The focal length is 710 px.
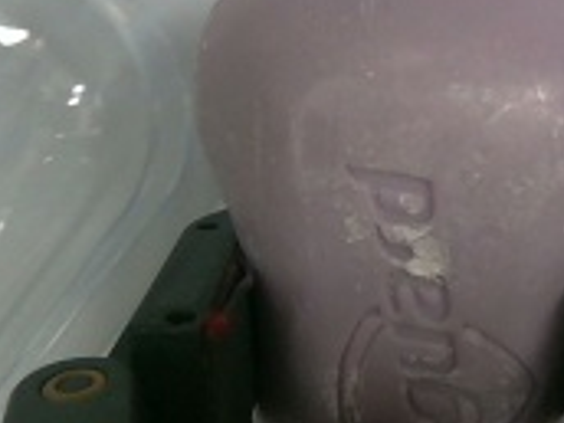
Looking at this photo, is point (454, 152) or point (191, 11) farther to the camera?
point (191, 11)

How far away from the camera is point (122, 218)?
12.1 cm

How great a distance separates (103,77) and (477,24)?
0.233 ft

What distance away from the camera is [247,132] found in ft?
0.22

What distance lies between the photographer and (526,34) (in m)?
0.06

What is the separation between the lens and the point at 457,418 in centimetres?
6.9

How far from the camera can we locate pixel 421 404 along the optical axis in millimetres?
68

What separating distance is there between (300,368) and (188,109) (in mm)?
58

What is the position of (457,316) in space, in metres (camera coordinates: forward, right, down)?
(0.066, 0.017, 0.010)

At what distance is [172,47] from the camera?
11.6 cm

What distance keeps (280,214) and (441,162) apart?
0.051 ft

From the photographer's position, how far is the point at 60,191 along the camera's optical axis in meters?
0.12

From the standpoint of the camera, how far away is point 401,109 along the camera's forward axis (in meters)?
0.06

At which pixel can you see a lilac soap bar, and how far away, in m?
[424, 257], 0.064 m

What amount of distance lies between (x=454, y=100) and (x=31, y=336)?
9.2cm

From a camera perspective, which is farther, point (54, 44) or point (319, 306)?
point (54, 44)

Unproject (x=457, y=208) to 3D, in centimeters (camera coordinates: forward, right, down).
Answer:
(6.3, 1.6, 0.0)
